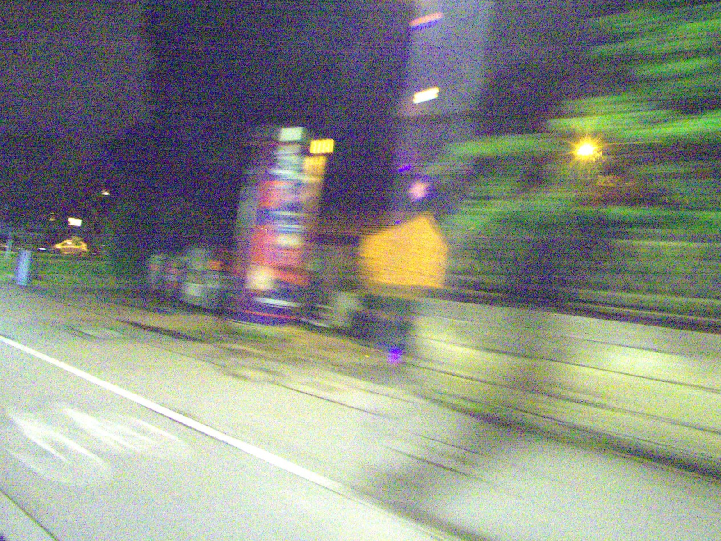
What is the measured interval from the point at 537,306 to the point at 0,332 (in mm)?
7784

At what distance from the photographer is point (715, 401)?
4.11 m

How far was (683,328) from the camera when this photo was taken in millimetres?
4319

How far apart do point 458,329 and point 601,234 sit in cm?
205

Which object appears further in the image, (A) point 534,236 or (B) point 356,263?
(B) point 356,263

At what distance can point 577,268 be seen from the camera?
5343mm

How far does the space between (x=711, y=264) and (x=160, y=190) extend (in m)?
22.6

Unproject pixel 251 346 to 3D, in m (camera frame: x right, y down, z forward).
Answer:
(-2.04, 1.38, 8.48)

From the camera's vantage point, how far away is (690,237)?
452cm

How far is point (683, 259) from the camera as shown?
483cm

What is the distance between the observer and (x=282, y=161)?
909 centimetres

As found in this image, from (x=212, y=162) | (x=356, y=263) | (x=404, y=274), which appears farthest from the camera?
(x=212, y=162)

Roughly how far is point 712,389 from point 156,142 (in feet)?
87.5

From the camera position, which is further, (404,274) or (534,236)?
(404,274)

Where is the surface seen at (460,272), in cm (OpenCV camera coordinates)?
(146, 2, 638)

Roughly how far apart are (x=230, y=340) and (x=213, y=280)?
5.02m

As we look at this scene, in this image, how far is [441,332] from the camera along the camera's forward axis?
582cm

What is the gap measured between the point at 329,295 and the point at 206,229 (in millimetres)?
8267

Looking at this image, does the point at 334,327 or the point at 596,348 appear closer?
the point at 596,348

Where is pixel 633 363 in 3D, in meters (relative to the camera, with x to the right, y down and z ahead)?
(2.90, 0.94, 4.52)

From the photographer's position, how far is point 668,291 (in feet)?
14.8

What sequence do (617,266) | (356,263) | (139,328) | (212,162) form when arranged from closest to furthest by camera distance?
(617,266) → (139,328) → (356,263) → (212,162)

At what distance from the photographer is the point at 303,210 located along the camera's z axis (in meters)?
9.30
